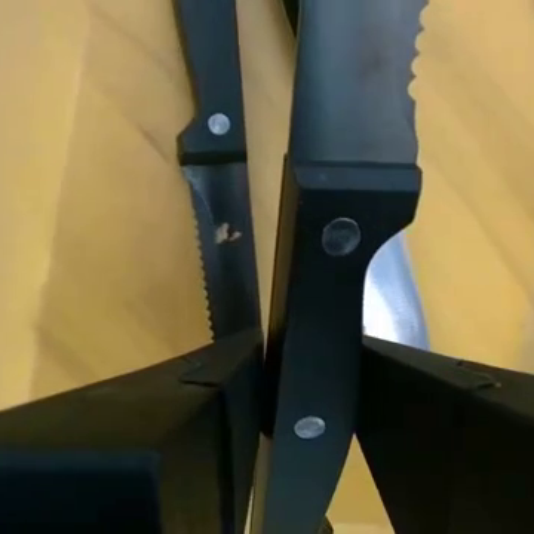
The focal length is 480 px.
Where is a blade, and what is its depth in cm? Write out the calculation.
Position in the image: (215, 180)
Opposite edges: (200, 252), (253, 243)
Span in pixels = sqrt((253 - 200)^2 + (252 - 243)^2) = 54 px
True span: about 1.6 cm
Depth = focal length * true span / span in pixels = 480 * 1.6 / 54 = 14.2 cm
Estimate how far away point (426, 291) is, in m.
0.171
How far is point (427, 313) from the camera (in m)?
0.172
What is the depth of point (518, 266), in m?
0.180
